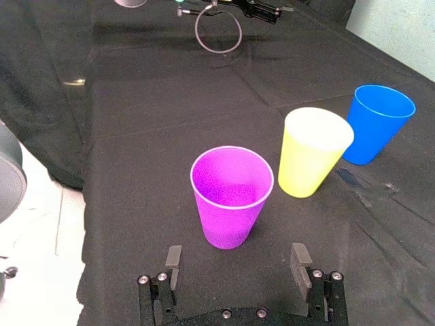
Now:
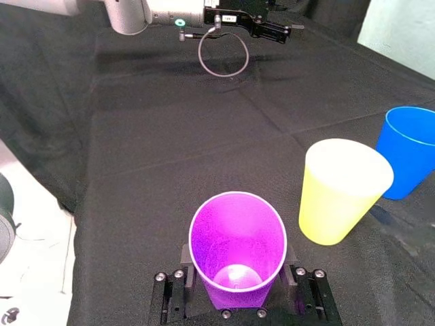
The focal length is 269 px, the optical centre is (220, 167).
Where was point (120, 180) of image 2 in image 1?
[123, 140]
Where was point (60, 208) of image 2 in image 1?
[51, 179]
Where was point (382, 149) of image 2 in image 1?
[350, 119]
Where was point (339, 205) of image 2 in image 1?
[309, 159]
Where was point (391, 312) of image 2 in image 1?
[345, 245]
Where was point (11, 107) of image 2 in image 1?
[1, 75]
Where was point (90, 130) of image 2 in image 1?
[93, 96]
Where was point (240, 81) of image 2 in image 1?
[232, 59]
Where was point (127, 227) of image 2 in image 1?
[131, 178]
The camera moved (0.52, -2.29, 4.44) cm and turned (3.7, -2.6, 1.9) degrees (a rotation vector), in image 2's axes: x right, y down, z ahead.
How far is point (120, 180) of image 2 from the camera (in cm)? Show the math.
In image 1: (123, 140)
Lens distortion: small
With the camera's turn undone = (123, 140) rotated by (-3.7, 2.6, -1.9) degrees = (136, 161)
Disparity in y = 161 − 180 = -19 px
Pixels from centre = 161 − 167 = -6 px
Depth = (focal length × move down − pixels from centre × move ahead) / disparity = (269 × (-2.29) − (-6) × 4.44) / (-19) = (-616.01 − (-26.64)) / (-19) = -589.37 / (-19) = 31.0 cm
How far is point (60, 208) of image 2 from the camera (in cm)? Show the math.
In image 1: (51, 179)
Lens distortion: small
With the camera's turn undone = (51, 179) rotated by (-3.7, 2.6, -1.9) degrees = (67, 201)
Disparity in x = 67 − 60 = 7 px, too small to triangulate
Estimated depth ≈ 112.8 cm
